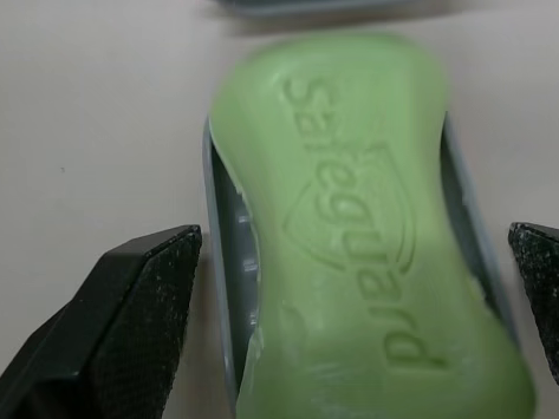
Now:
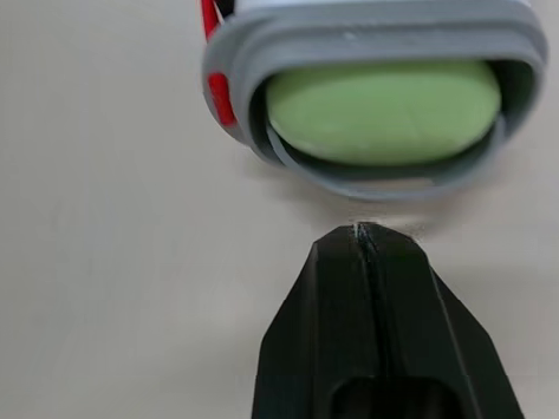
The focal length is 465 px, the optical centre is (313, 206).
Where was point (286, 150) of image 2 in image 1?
moved
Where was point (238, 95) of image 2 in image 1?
moved
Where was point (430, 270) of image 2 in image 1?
on the gripper
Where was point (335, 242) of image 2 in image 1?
on the gripper
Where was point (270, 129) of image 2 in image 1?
moved
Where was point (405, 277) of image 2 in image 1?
on the gripper
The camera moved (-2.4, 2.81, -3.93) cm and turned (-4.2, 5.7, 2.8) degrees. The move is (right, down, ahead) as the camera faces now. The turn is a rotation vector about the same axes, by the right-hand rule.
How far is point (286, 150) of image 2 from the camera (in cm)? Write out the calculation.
In image 1: it moved, so can't triangulate
Depth ≈ 10.5 cm
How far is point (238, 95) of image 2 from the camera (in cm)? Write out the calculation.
In image 1: it moved, so can't triangulate
Depth ≈ 9.9 cm
